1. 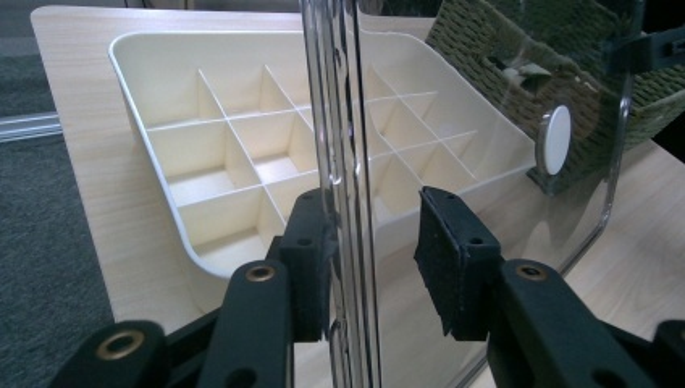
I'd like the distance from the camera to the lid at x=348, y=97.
Approximately 7.4 centimeters.
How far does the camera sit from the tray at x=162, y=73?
Approximately 26.0 centimeters.
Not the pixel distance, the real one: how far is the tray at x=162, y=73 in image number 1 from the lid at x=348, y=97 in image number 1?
Approximately 24.1 centimeters.
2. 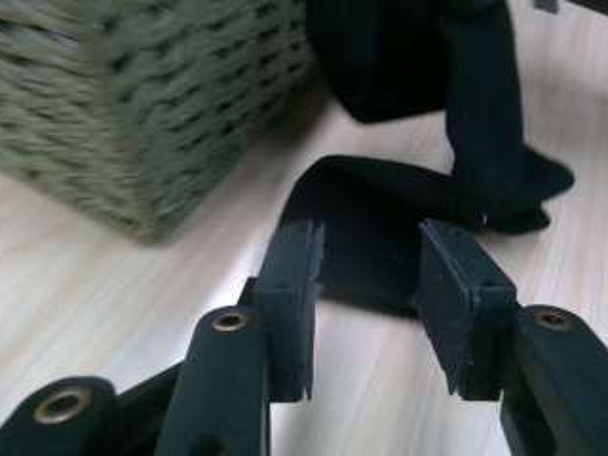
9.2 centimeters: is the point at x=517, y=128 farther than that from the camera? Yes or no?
Yes.
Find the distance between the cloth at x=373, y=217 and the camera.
Approximately 17.8 centimeters.
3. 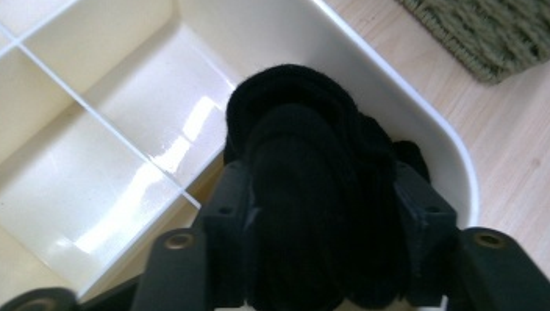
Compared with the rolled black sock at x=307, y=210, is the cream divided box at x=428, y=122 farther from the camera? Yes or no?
Yes.
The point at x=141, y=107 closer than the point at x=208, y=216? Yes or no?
No.
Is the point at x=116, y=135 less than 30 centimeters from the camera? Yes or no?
Yes.
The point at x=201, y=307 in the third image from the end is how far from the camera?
Approximately 20.5 centimeters.
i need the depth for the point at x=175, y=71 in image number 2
Approximately 12.9 centimeters.
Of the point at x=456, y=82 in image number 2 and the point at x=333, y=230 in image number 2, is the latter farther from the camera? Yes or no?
Yes.
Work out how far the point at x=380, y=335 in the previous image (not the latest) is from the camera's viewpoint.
Approximately 15.4 centimeters.
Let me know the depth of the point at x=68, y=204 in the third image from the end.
Approximately 88.0 centimeters.
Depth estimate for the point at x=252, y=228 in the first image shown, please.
Approximately 25.2 centimeters.
